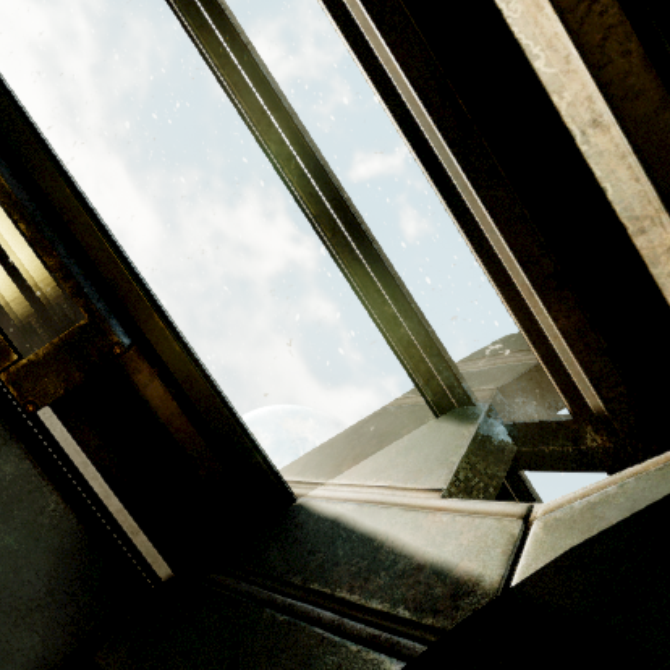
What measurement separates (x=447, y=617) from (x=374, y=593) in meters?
0.22

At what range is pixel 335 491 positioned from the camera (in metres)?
1.85

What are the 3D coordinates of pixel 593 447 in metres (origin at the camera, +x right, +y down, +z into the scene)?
(0.74, 0.31, 1.68)

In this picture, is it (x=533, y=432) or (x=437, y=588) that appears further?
(x=533, y=432)

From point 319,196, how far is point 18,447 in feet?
4.37

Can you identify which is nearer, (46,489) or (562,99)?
(562,99)

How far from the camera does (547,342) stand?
154cm

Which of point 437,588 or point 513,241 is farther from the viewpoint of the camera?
point 513,241

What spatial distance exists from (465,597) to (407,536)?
0.27m

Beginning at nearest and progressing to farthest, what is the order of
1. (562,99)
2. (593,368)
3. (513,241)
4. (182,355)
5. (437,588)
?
(562,99) < (437,588) < (513,241) < (593,368) < (182,355)

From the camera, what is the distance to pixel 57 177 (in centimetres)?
154

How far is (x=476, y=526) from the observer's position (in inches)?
54.5

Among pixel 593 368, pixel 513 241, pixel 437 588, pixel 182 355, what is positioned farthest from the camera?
pixel 182 355

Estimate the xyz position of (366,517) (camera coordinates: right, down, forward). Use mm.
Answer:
(82, 530, 1643)

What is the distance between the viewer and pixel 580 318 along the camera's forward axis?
145 cm

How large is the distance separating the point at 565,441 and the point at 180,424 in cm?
123

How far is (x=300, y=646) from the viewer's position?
4.46ft

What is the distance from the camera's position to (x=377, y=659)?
47.9 inches

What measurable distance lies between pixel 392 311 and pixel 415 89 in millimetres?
726

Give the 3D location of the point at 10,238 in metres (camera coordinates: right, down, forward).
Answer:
(-1.03, -0.30, 1.50)

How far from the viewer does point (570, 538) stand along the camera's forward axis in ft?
4.01

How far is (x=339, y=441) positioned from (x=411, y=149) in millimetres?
1198

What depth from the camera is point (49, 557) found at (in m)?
1.73
